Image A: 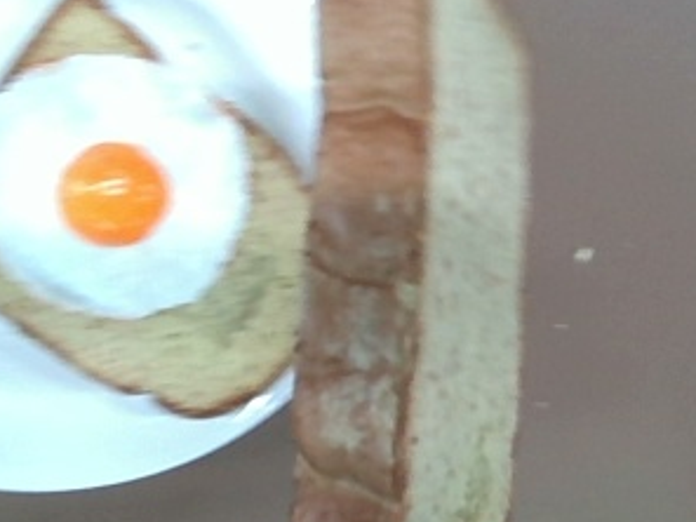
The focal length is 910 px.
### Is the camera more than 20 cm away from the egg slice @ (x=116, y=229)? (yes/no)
Yes

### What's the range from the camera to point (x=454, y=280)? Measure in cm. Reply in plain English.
Looking through the camera, point (x=454, y=280) is about 14.8 cm away.

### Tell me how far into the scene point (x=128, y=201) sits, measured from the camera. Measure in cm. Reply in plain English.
The camera sees point (x=128, y=201) at a depth of 31.6 cm.

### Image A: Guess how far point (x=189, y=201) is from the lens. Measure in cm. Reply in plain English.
Seen from the camera, point (x=189, y=201) lies at a depth of 32.3 cm.

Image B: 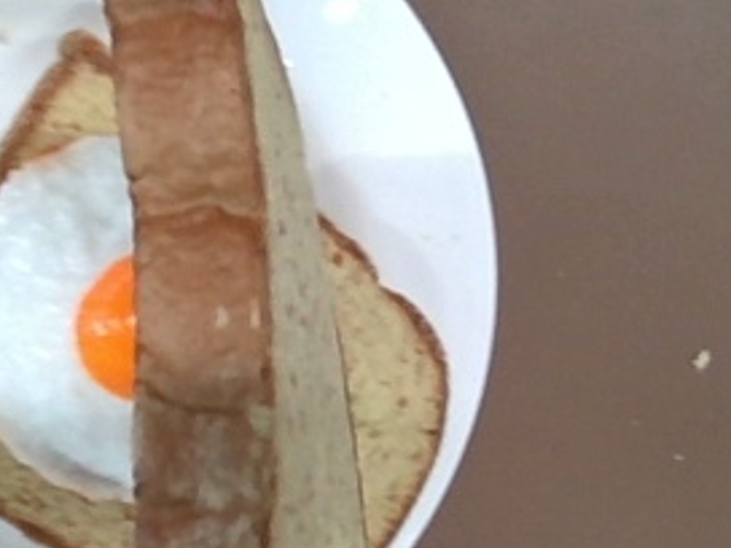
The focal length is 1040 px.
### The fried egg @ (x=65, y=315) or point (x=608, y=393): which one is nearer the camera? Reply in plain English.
Comparing the fried egg @ (x=65, y=315) with point (x=608, y=393), the nearer to the camera is the fried egg @ (x=65, y=315).

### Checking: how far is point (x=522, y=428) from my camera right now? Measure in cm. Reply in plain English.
From the lens, point (x=522, y=428) is about 35.4 cm away.

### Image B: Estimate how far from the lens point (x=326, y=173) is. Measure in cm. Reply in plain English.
The z-distance from the camera to point (x=326, y=173) is 28.7 cm.

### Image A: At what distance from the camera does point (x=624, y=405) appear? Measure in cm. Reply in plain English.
The camera depth at point (x=624, y=405) is 46.9 cm.

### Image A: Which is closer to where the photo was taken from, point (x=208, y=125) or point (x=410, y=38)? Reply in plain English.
Between point (x=410, y=38) and point (x=208, y=125), the nearer to the camera turns out to be point (x=410, y=38).

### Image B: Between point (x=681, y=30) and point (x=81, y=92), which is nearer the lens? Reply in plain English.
Of point (x=81, y=92) and point (x=681, y=30), the shallower in depth is point (x=81, y=92).

